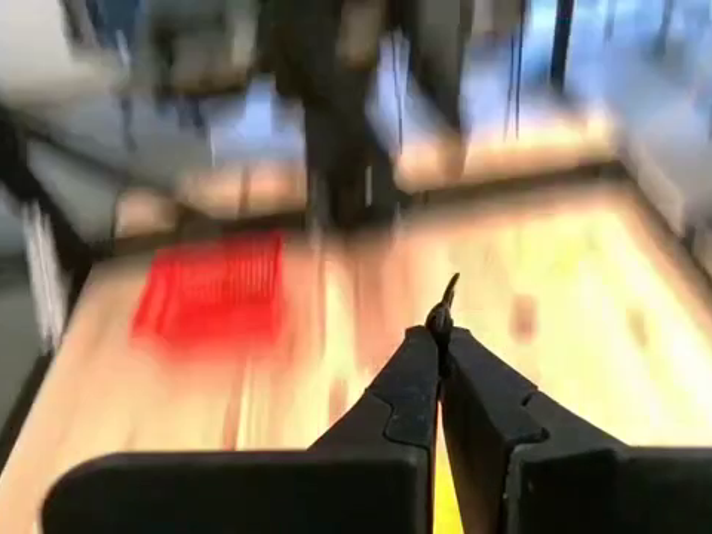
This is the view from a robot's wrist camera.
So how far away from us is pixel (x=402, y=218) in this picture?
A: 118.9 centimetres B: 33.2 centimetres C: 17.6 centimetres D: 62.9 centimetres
D
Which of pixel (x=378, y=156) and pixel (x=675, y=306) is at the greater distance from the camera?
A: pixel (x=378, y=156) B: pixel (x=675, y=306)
A
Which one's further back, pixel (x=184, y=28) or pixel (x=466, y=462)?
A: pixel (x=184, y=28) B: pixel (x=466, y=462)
A
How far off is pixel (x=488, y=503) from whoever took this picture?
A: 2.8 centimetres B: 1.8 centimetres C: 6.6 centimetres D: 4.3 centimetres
C
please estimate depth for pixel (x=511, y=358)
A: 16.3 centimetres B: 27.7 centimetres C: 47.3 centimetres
C
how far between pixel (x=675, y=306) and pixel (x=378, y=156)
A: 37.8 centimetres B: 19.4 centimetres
A
